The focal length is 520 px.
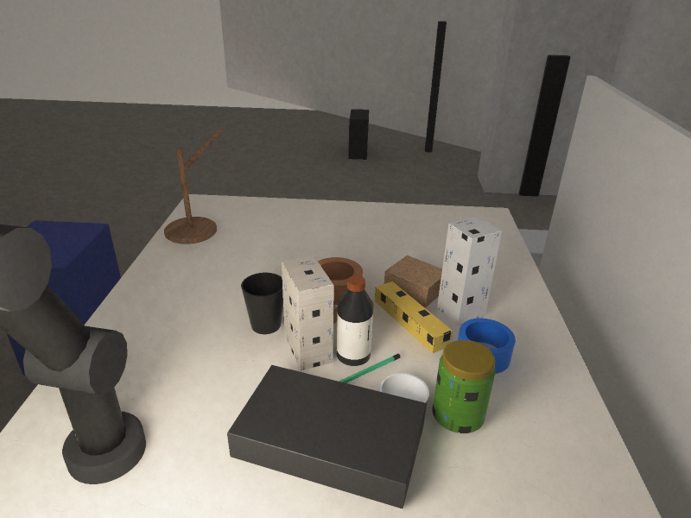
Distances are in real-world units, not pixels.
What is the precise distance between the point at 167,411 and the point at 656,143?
3.269ft

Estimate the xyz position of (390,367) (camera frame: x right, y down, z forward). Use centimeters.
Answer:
(8.0, 19.1, 92.6)

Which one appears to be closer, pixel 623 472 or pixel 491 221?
pixel 623 472

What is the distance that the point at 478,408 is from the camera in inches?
30.43

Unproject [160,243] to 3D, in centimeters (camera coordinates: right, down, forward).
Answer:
(-45.4, -3.7, 128.5)

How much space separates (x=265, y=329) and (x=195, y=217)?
1.724ft

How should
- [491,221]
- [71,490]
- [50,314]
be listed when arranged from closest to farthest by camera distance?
1. [50,314]
2. [71,490]
3. [491,221]

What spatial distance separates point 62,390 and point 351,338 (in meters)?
0.437

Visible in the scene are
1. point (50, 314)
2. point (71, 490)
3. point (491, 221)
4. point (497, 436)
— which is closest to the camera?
point (50, 314)

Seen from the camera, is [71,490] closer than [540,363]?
Yes

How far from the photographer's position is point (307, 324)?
867 mm

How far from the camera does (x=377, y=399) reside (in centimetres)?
79.1

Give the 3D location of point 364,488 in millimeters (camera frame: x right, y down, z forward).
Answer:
(26, 304, 695)

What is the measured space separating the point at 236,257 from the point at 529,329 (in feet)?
2.194

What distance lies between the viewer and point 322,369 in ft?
3.006

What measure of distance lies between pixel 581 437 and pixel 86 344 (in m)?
0.714

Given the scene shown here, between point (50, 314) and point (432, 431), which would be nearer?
point (50, 314)

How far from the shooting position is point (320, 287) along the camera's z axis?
840mm

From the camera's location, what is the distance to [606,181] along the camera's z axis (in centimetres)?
119.0

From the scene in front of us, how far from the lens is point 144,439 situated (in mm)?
762

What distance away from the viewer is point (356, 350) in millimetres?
908

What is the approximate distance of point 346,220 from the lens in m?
1.418

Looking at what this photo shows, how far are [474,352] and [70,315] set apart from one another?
54.1 centimetres
